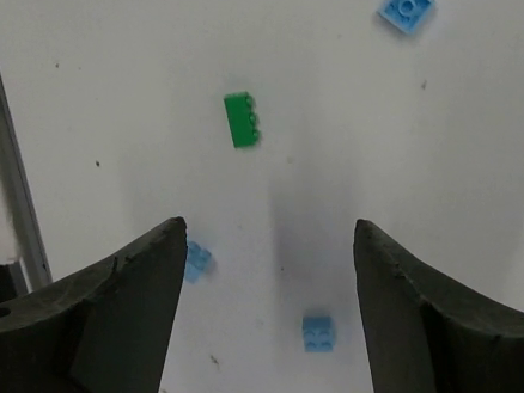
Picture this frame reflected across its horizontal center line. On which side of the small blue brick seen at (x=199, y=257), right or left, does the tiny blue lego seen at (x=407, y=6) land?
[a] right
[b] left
[a] right

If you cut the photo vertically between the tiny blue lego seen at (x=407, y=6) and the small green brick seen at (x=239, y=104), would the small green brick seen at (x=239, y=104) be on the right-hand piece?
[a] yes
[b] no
[b] no

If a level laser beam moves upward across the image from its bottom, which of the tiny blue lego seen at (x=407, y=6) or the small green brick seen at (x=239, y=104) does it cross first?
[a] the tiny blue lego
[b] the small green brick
[b] the small green brick

